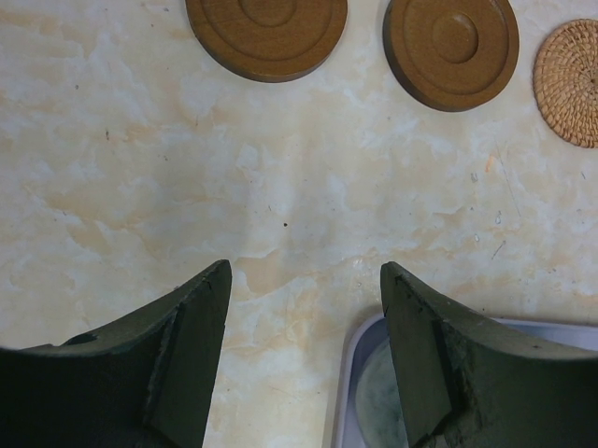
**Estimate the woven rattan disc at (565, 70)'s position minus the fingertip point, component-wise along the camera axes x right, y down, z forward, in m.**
(0.214, -0.146, 0.147)

